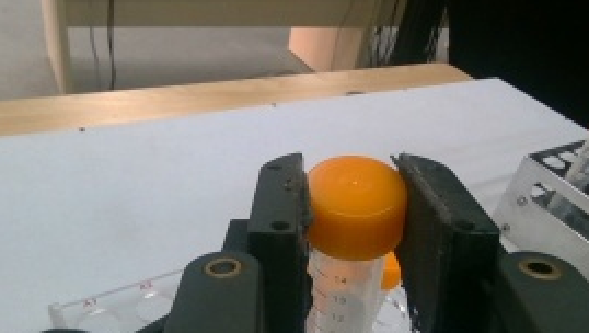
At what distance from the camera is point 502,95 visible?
2.221 ft

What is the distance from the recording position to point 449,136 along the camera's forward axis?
21.43 inches

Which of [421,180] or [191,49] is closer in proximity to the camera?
[421,180]

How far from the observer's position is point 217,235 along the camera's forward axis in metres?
0.349

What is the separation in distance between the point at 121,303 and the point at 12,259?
101 millimetres

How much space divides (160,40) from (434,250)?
2475 mm

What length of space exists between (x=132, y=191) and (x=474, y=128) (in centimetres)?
40.3

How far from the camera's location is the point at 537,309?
6.1cm

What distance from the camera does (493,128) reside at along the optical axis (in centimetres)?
58.3

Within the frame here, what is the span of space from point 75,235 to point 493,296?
0.312 metres

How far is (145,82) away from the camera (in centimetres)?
198.2

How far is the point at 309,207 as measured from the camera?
0.309 feet

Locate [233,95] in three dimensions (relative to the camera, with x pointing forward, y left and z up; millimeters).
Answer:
(575, 73, 85)

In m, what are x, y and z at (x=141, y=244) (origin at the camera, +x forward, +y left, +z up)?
(0.329, 0.106, -0.054)

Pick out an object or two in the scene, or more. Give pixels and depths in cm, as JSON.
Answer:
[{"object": "tube", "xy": [342, 296], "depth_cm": 10.3}]

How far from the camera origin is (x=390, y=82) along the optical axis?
698mm

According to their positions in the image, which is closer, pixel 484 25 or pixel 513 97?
pixel 513 97
